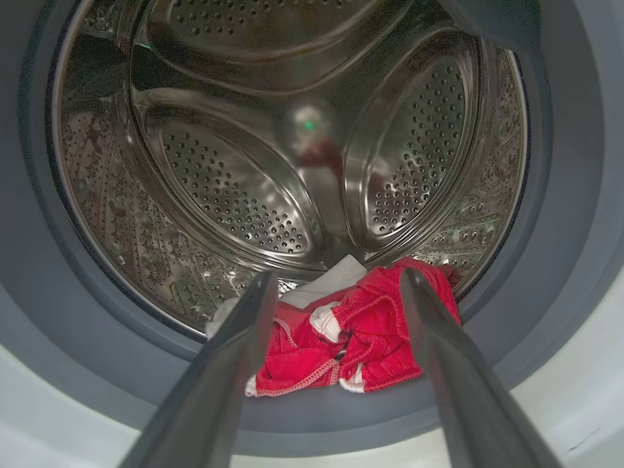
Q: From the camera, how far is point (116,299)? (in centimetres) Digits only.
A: 23.5
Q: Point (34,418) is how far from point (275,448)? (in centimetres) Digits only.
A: 15.9
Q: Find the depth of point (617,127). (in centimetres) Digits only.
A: 10.8
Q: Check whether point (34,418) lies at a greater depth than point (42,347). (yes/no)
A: Yes.
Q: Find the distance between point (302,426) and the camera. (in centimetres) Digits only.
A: 22.7
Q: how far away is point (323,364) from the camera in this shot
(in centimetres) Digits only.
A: 24.4
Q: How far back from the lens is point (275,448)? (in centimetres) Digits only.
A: 23.0
